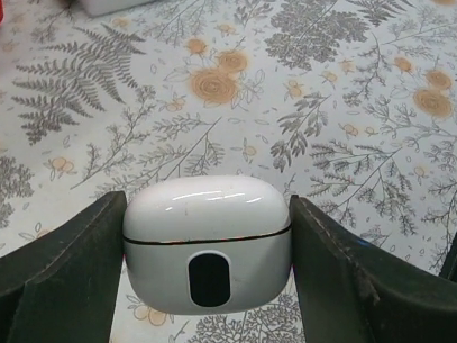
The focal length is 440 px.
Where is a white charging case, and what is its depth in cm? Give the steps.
Position in the image: (207, 238)
Endpoints: (124, 249), (289, 241)
Span in the image = √((289 − 124)² + (249 − 241)²) = 165 px
Actual span ≈ 5.0 cm
Distance from the camera = focal length × actual span ÷ span in the image = 440 × 5.0 ÷ 165 = 13.3 cm
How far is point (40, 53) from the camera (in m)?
0.396
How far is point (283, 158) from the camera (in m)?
0.363
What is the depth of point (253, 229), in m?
0.130
